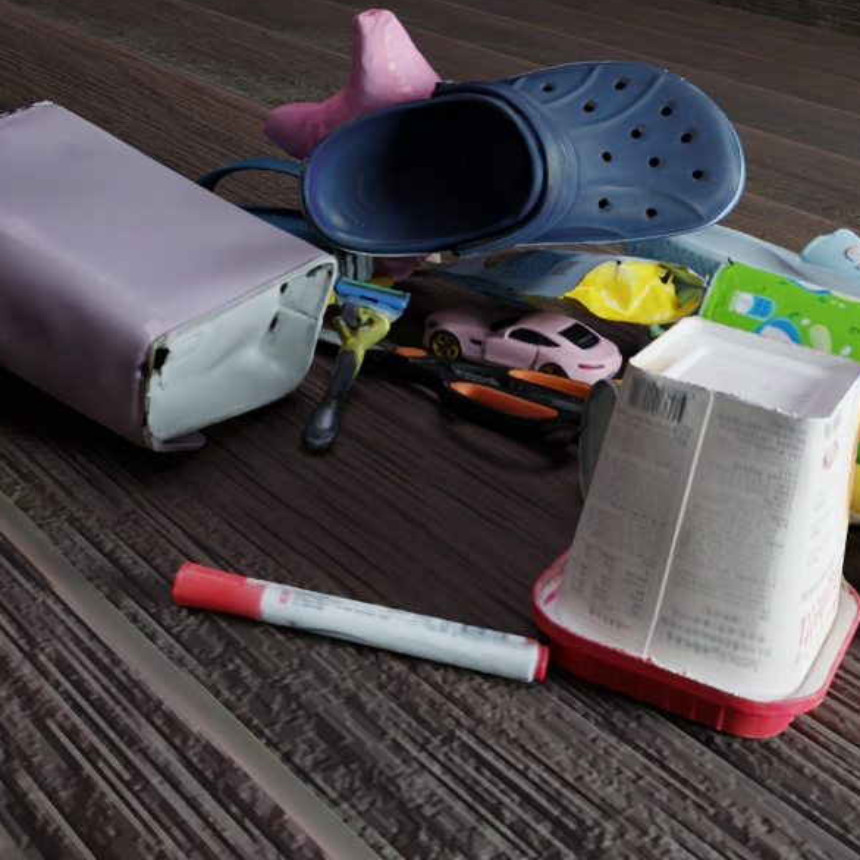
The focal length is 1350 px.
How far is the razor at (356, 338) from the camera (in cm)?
71.2
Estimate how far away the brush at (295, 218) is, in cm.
83.5
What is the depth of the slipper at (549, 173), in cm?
74.6
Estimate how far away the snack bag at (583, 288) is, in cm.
79.8
